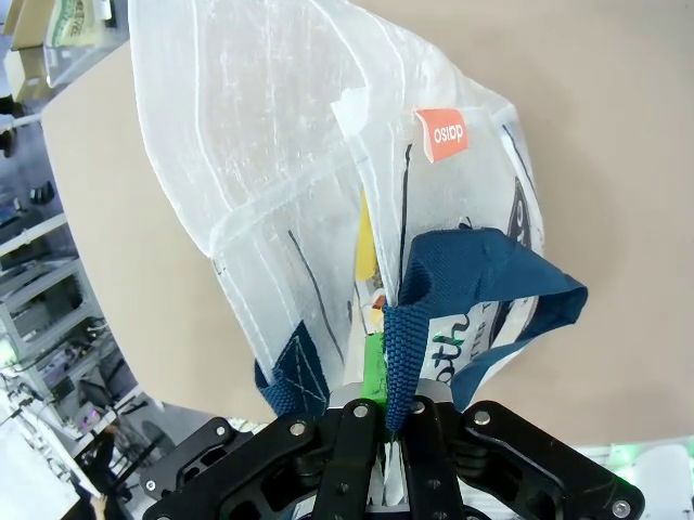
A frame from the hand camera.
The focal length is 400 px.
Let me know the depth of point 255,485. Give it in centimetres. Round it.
8 centimetres
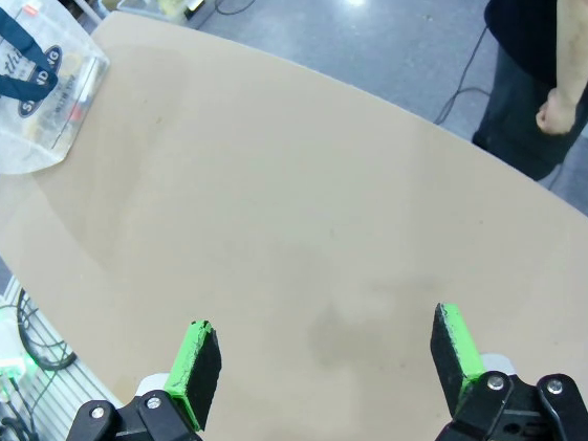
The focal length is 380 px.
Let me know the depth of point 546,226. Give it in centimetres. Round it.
44 centimetres
